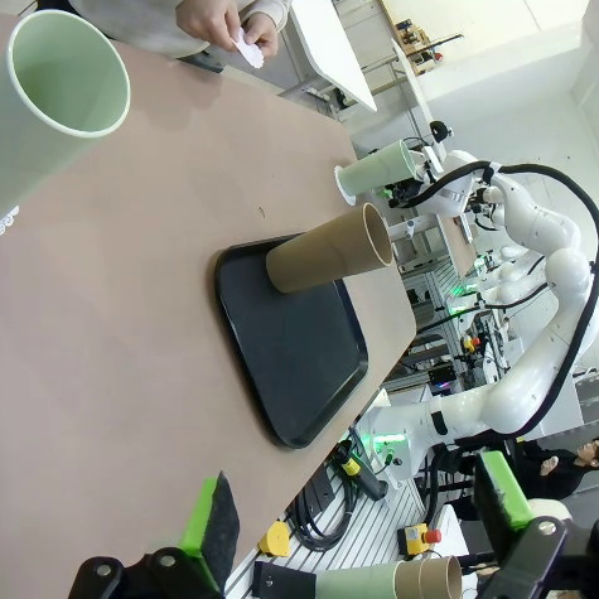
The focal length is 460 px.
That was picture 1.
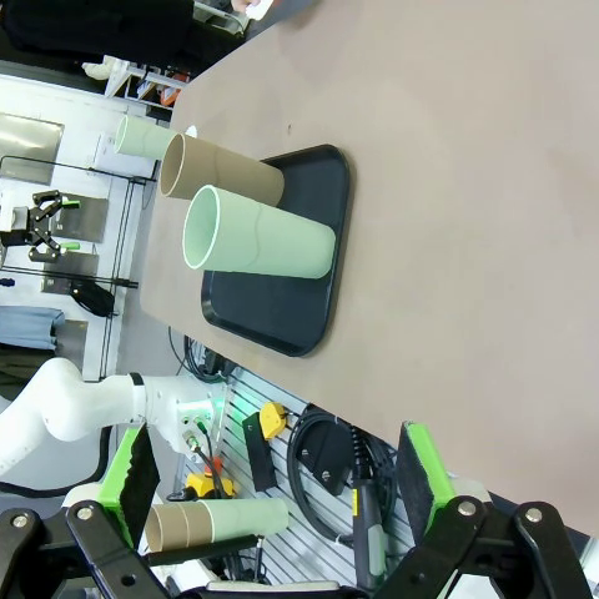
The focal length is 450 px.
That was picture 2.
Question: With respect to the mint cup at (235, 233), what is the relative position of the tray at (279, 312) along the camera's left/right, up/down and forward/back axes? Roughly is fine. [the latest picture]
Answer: 46 mm to the right, then 76 mm down, then 171 mm forward.

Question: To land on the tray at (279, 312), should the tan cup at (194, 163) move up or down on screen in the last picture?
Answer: Down.

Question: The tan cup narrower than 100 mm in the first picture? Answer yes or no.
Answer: Yes.

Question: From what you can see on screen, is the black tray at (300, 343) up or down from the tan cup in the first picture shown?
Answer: Down.

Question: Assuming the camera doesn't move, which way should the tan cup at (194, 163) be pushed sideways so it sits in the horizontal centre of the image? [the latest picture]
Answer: Right.

